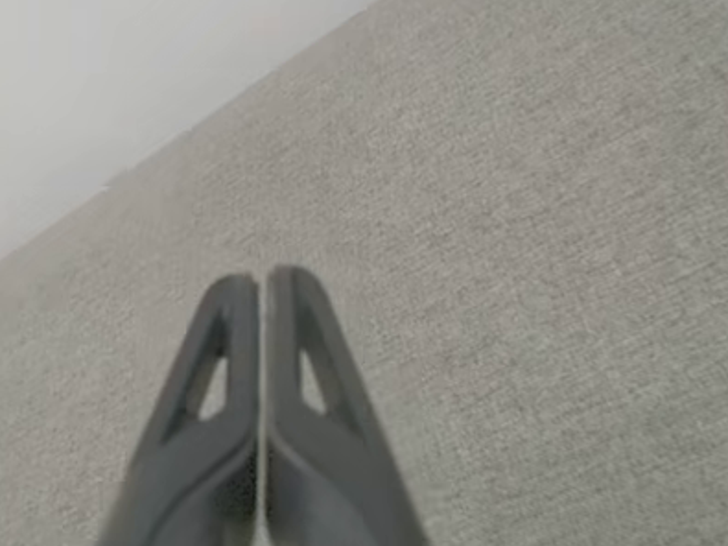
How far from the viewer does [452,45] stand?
33.1cm

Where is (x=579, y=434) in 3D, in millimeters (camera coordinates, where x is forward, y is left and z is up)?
(215, -47, -35)

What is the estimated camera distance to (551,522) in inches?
8.22

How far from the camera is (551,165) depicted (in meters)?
0.26

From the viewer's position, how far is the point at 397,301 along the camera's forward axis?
268 millimetres

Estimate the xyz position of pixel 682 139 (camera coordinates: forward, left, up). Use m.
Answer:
(0.242, -0.081, 0.035)

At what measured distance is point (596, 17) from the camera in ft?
0.96

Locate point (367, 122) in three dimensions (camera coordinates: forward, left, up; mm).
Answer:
(334, -2, 56)

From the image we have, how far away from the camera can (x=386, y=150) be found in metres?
0.32

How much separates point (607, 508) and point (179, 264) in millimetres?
198

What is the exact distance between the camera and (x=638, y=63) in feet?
0.88

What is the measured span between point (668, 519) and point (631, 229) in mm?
72

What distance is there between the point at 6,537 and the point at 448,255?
0.590 ft

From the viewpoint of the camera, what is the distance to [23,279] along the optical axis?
1.440 ft

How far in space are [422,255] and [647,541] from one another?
103 mm

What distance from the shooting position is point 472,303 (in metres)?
0.25
